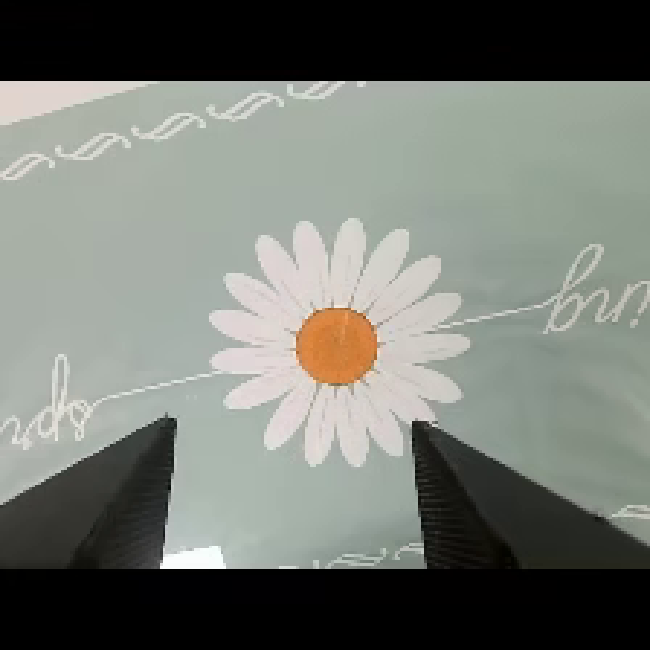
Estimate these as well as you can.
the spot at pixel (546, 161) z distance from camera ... 30.0 cm
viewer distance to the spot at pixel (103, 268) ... 32.3 cm
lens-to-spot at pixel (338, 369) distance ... 33.0 cm
